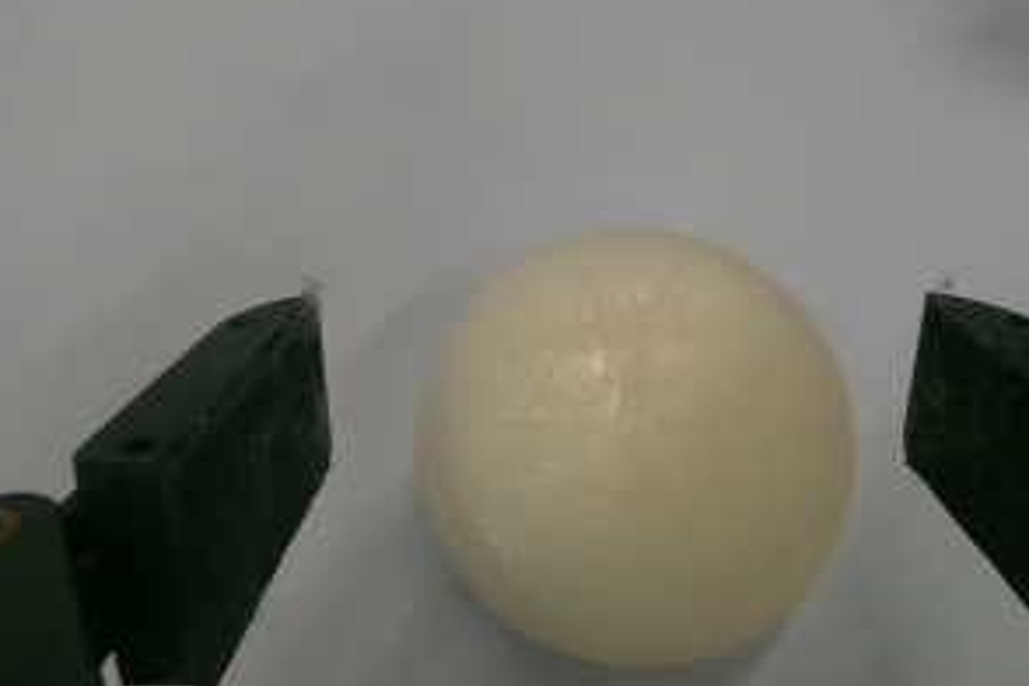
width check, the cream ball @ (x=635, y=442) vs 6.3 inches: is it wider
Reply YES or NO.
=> NO
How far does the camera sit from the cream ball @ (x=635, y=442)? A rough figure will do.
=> Around 11 centimetres.
